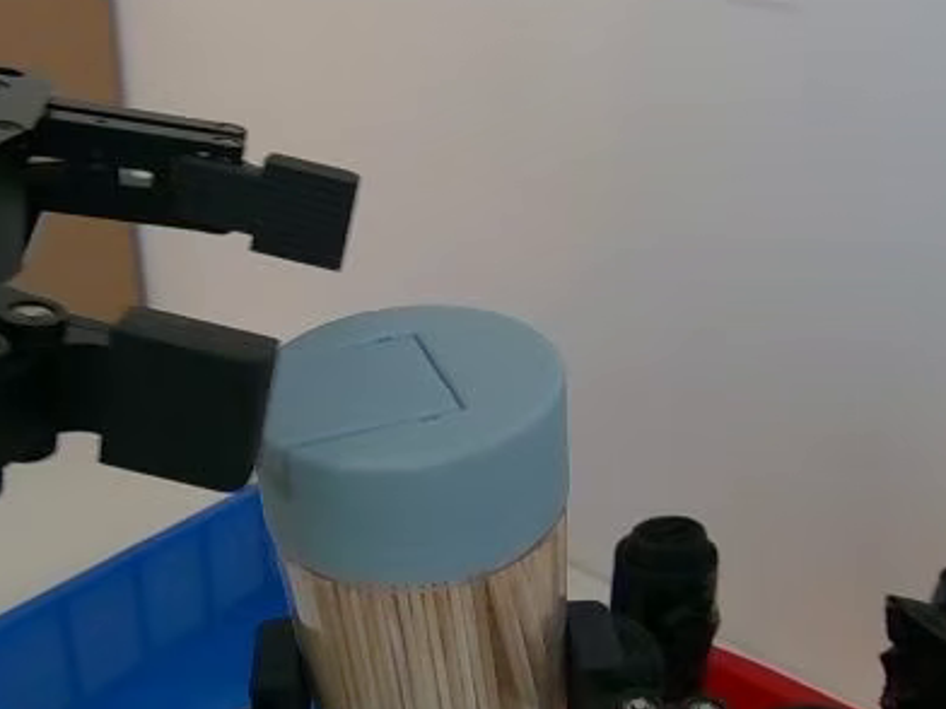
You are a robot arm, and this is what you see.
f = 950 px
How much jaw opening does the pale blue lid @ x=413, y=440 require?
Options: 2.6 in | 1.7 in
1.7 in
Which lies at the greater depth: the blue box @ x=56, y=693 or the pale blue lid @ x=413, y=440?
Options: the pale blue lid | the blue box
the blue box
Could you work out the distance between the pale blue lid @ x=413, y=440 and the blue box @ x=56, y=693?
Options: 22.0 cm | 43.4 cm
43.4 cm
